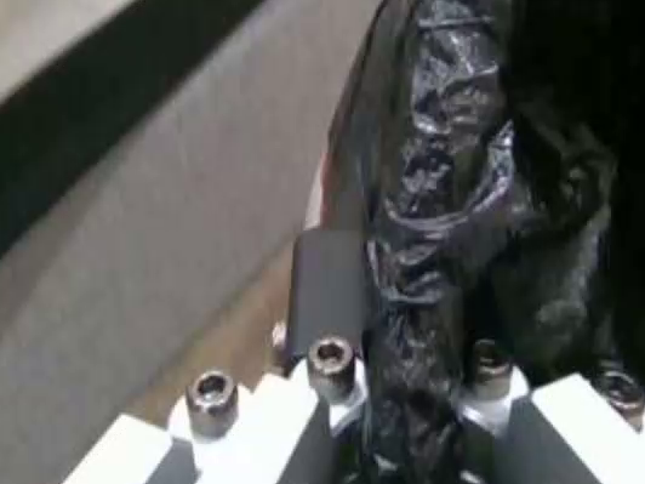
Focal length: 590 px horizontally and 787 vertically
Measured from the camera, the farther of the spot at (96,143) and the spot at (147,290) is the spot at (147,290).
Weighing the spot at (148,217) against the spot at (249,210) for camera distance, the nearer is the spot at (148,217).
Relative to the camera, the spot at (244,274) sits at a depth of 0.522 m.
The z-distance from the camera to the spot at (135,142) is 0.384 m.
